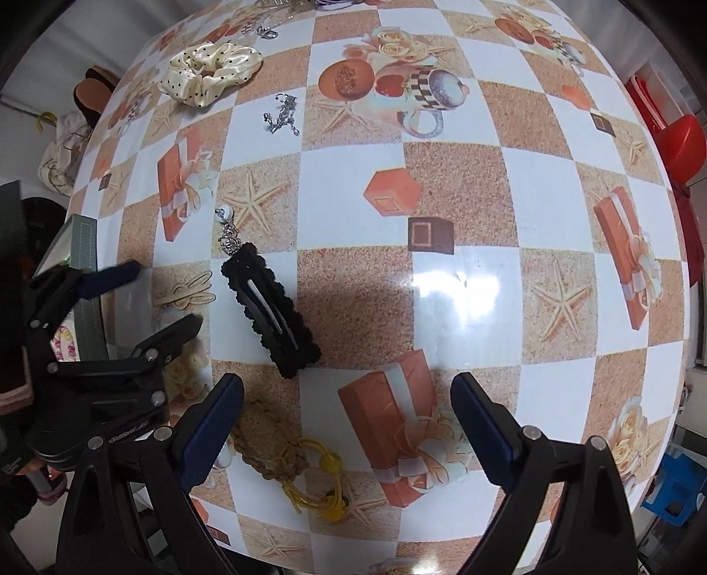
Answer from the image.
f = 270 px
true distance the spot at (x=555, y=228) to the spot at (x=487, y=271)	6 cm.
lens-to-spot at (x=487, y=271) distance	13 cm.
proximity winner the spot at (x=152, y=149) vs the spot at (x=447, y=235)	The spot at (x=447, y=235).
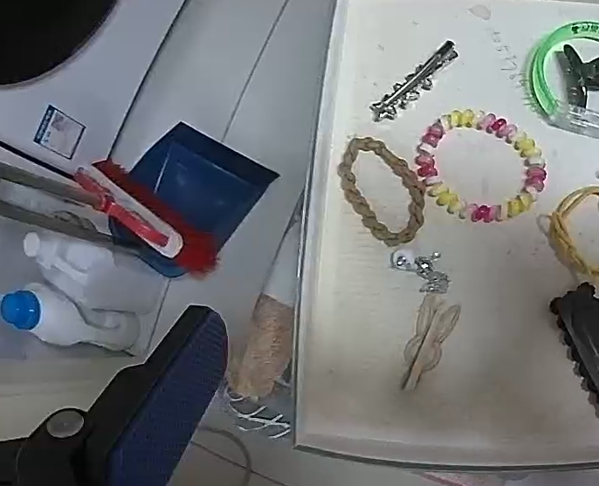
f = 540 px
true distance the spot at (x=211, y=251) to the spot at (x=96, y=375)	28 cm.
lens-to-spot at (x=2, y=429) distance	54 cm.
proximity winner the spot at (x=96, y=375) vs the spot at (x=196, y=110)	The spot at (x=96, y=375).
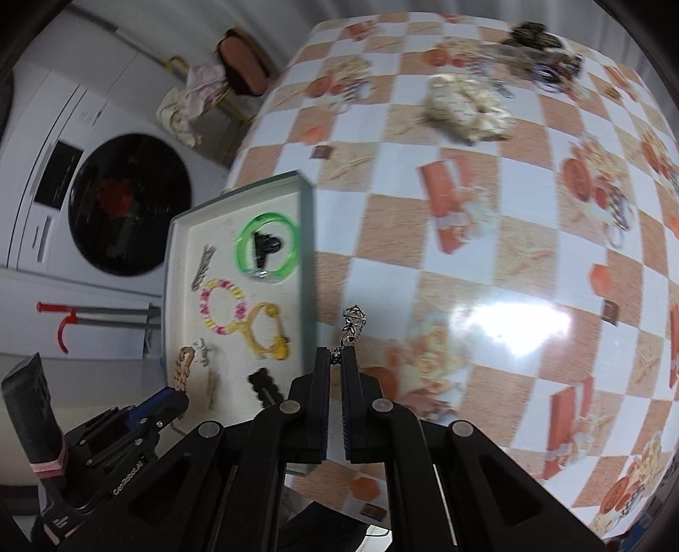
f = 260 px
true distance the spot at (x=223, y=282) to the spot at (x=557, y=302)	35 cm.
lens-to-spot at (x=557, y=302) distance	16 cm.
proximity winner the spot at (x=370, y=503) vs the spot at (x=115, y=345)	The spot at (x=370, y=503).
